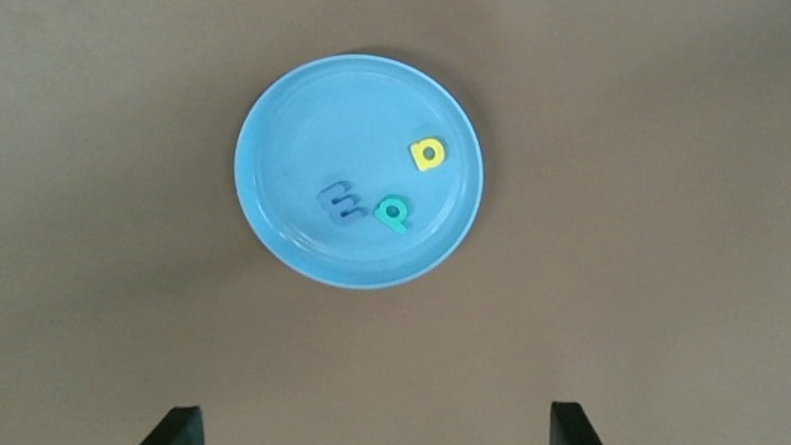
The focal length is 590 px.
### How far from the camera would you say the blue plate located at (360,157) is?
47.9 cm

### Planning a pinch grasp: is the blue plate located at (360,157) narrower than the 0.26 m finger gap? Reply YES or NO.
YES

